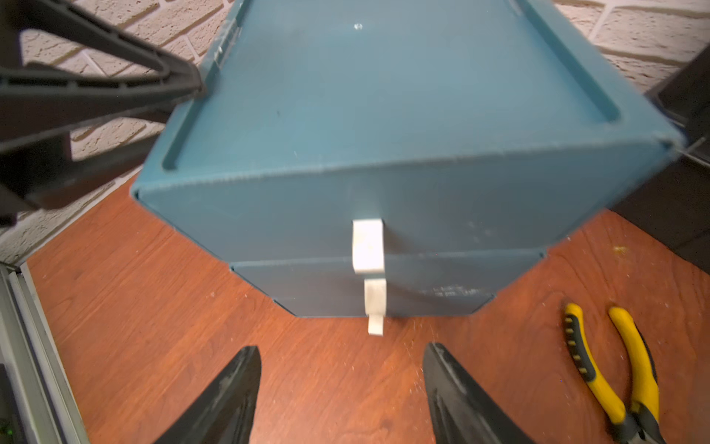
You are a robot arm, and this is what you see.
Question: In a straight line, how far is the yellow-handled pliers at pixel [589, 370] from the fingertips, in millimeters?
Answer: 249 mm

